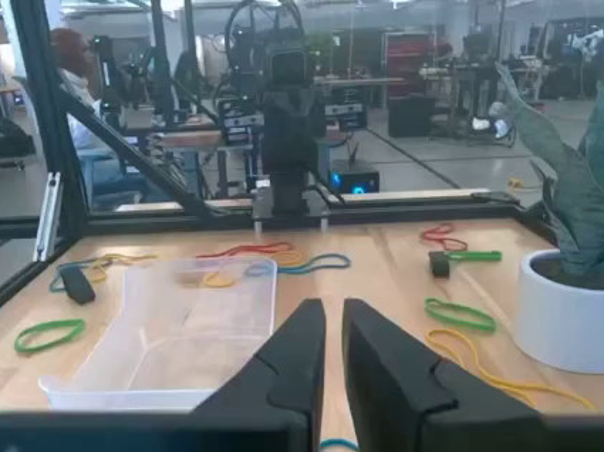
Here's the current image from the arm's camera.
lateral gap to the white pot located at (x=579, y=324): right: 22.2 centimetres
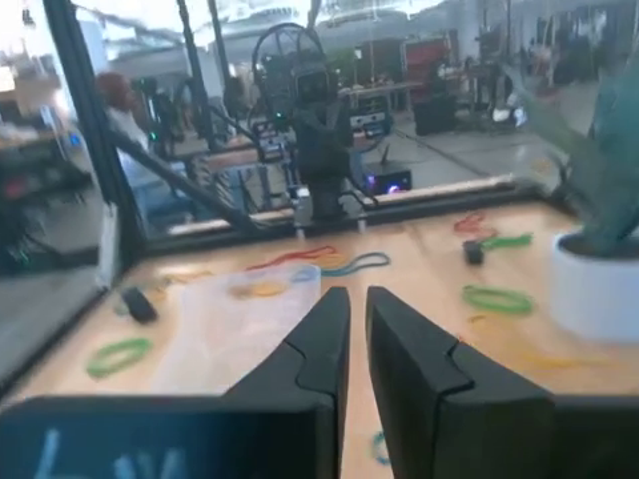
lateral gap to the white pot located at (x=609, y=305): right: 23.2 centimetres
